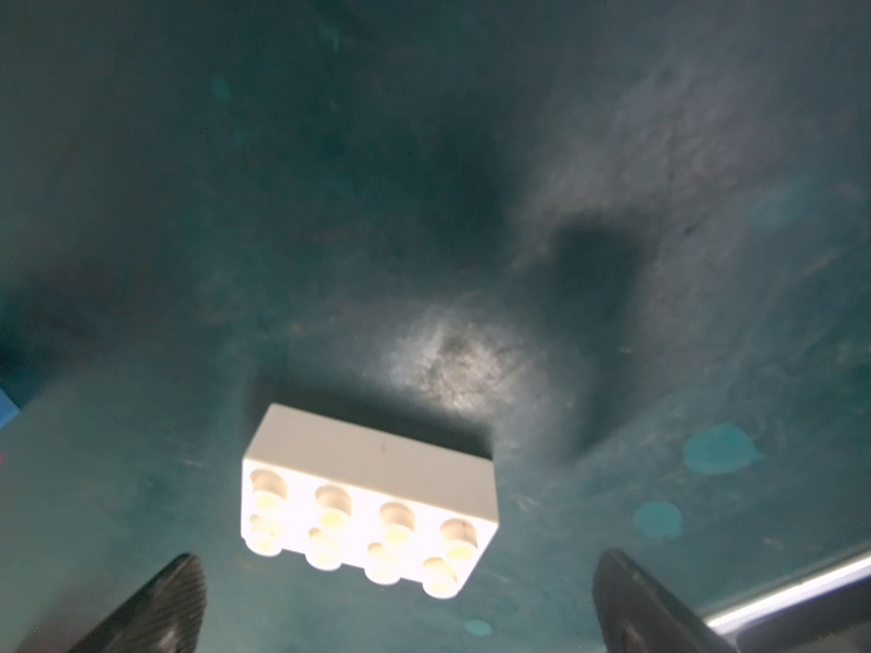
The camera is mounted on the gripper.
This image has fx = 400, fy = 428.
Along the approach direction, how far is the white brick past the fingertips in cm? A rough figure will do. 1 centimetre
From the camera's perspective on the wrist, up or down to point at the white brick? up
